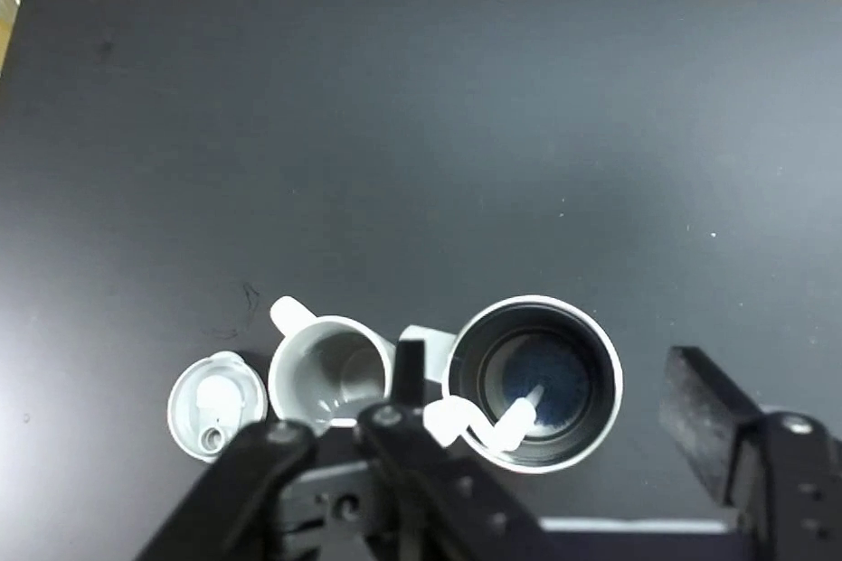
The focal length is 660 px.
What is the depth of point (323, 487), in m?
0.113
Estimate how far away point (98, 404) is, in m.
0.609
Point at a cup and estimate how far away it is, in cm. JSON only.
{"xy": [329, 372], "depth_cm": 53.8}
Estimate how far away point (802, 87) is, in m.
0.538
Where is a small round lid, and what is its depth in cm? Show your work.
Position in the image: (217, 401)
Edges: (173, 437), (252, 369)
Span in pixels = √((252 - 173)² + (437 - 369)²) = 104 px
True span ≈ 8.9 cm
Depth = focal length × true span / span in pixels = 660 × 8.9 / 104 = 56.5 cm
